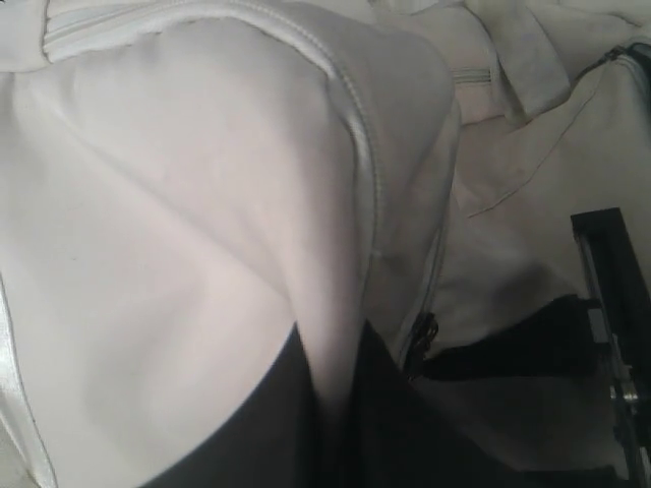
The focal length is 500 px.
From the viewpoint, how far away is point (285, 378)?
87mm

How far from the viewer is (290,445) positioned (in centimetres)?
6.8

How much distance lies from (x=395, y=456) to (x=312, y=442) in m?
0.013

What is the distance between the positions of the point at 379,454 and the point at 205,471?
0.022 metres

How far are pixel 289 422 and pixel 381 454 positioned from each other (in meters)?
0.015

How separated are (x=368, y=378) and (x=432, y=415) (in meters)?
0.013

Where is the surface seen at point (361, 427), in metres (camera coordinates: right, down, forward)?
(0.006, 0.030, 0.074)

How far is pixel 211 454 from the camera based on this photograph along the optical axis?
0.218 ft

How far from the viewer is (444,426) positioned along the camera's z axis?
0.075m

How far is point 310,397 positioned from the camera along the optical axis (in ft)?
0.270

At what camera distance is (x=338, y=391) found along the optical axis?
8.6cm

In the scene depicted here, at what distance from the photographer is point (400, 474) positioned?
61 mm

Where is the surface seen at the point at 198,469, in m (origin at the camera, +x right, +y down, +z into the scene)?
(-0.015, 0.031, 0.063)

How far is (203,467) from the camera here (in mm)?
63

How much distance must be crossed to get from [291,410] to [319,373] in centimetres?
1.2

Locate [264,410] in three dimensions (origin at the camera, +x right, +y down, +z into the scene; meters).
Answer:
(-0.009, 0.029, 0.078)

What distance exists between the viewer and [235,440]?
70 mm
